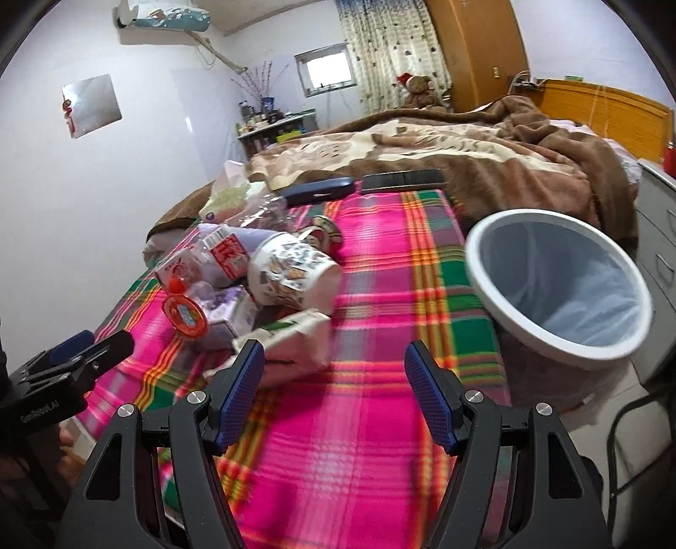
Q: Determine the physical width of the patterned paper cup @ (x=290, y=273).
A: 62 millimeters.
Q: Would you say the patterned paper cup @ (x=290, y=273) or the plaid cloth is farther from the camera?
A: The patterned paper cup.
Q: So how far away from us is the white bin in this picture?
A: 285 millimeters.
